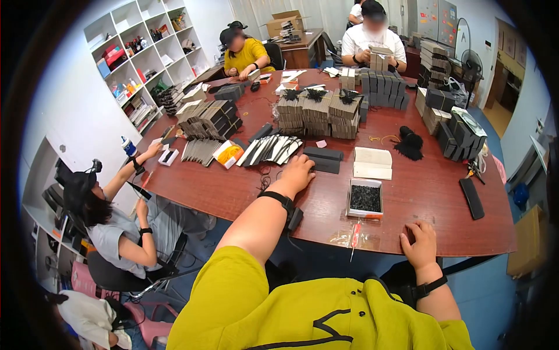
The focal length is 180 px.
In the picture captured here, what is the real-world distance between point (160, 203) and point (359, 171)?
1059 mm

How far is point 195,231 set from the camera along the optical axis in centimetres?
109.2

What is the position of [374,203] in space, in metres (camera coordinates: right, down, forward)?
(0.248, 0.062, 0.479)

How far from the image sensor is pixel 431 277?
28.6 centimetres

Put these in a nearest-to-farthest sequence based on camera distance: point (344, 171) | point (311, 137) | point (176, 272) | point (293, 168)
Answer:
1. point (293, 168)
2. point (344, 171)
3. point (311, 137)
4. point (176, 272)

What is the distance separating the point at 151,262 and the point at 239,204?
0.52 metres

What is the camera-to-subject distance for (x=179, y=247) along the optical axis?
807mm

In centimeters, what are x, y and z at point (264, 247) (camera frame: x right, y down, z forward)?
(-5.3, 13.9, 36.1)

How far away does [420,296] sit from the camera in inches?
11.15

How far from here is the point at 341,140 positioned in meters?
0.66

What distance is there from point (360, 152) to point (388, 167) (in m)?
0.11

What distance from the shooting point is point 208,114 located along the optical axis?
0.71 metres

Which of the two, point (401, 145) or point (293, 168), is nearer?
point (293, 168)

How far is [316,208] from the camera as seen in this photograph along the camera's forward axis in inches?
20.21

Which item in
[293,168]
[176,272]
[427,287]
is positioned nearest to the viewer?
[427,287]

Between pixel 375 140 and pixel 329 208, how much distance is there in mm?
347

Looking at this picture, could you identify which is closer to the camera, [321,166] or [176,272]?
[321,166]

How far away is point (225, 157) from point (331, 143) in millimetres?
424

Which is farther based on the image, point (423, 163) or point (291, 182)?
point (423, 163)

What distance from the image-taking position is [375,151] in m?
0.57

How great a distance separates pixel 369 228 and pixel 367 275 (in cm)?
73.3

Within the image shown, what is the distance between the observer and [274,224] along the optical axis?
0.40m

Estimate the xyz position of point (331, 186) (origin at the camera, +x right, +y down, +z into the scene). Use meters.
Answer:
(0.130, 0.015, 0.551)
